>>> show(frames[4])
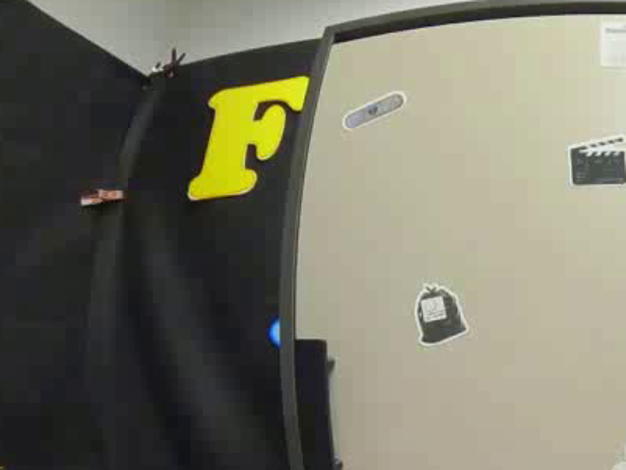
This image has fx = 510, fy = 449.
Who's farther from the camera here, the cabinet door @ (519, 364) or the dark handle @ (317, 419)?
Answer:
dark handle
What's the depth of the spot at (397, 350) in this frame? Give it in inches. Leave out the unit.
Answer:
15.3
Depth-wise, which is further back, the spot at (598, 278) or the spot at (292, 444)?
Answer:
spot at (292, 444)
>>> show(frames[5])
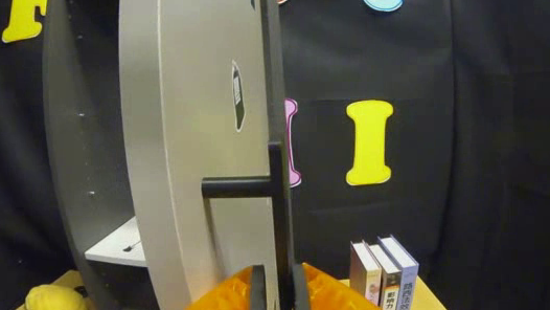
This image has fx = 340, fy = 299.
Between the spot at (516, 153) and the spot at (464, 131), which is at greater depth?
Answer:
spot at (464, 131)
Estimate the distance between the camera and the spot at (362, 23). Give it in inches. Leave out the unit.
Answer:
40.5
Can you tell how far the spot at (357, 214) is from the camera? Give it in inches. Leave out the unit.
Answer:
45.9
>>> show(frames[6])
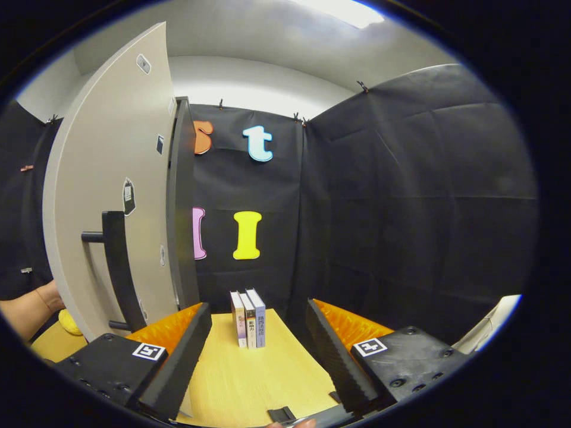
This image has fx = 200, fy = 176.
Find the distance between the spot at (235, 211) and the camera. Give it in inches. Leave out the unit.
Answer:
42.1
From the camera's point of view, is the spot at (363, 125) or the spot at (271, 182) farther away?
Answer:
spot at (271, 182)
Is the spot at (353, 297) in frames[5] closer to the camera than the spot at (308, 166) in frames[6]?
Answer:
Yes.
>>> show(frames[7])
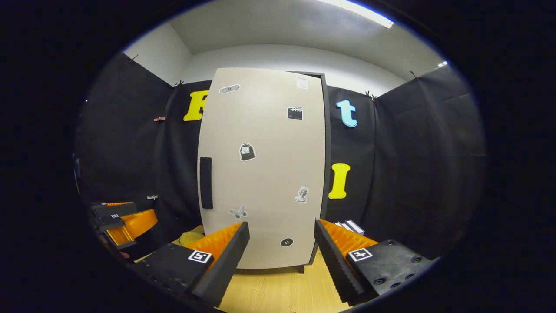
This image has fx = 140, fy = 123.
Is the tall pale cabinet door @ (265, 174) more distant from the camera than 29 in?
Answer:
No.
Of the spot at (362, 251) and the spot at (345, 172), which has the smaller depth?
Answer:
spot at (362, 251)
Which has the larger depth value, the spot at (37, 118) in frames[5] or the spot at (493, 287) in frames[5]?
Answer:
spot at (493, 287) in frames[5]
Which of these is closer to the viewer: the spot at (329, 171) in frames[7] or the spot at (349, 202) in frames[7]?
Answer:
spot at (329, 171) in frames[7]
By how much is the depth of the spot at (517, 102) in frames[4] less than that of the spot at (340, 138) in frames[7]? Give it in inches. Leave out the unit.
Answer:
25.6
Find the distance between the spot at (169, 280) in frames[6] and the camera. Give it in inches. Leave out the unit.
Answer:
14.1
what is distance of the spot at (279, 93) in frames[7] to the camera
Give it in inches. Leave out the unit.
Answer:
14.5
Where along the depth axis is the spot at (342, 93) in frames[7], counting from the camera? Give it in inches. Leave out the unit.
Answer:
41.6
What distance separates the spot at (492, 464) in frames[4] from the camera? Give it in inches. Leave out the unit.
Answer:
13.0
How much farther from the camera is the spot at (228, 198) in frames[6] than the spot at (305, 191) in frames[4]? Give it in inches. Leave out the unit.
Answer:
22.6
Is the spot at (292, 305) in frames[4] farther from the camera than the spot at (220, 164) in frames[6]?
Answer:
No.
